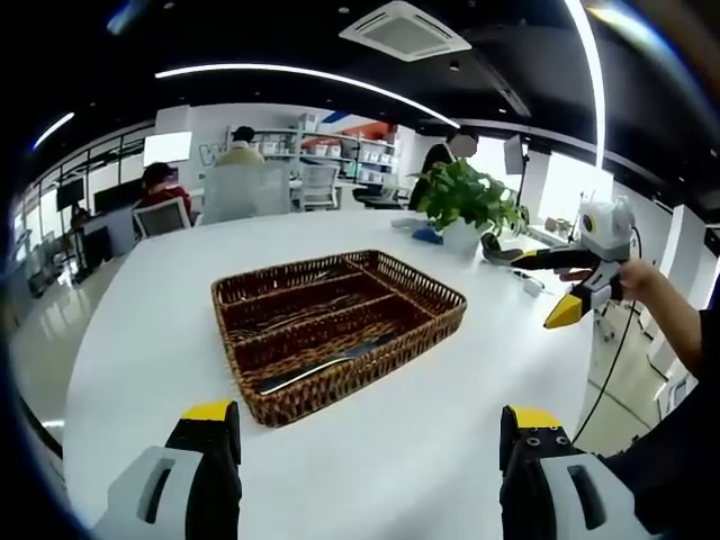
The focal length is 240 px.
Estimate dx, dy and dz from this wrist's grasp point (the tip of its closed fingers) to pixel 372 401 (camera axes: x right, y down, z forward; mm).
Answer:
(3, 69, 116)

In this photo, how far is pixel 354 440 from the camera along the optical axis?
195mm

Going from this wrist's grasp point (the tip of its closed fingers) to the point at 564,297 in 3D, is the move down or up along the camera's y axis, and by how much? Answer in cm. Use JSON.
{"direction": "up", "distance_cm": 4.4}

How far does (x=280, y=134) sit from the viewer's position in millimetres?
3674

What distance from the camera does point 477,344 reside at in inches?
13.73

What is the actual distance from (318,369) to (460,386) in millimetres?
177

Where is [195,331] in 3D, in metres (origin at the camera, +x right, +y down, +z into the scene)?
(-0.267, 0.060, 0.281)

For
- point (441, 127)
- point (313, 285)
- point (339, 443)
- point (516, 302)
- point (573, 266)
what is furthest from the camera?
point (441, 127)

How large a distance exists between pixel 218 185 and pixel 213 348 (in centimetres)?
103.2

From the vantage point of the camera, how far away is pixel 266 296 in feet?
1.039

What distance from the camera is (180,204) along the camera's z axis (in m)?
1.098

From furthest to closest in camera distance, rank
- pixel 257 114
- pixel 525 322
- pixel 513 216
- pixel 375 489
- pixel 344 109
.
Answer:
pixel 344 109
pixel 257 114
pixel 513 216
pixel 525 322
pixel 375 489

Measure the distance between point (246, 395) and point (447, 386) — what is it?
22.5 cm

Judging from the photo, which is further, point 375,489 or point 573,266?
point 573,266

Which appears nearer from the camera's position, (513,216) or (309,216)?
(513,216)

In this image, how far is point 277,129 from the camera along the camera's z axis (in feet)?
11.610

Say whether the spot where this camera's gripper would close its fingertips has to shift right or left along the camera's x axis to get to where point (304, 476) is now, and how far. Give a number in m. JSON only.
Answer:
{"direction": "left", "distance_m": 0.056}

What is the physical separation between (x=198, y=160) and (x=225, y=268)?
4477 millimetres

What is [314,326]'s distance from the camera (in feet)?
0.946

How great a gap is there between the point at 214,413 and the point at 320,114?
210.49 inches

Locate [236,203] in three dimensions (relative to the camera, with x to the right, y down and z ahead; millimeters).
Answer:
(-675, -439, 984)

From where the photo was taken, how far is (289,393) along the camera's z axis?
181mm

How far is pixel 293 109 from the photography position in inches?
137.62

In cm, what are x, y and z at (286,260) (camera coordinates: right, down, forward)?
(-20.8, -7.4, 54.3)

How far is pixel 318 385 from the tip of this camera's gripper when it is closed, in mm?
98

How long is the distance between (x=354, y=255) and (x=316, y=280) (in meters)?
0.103

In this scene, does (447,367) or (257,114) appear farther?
(257,114)
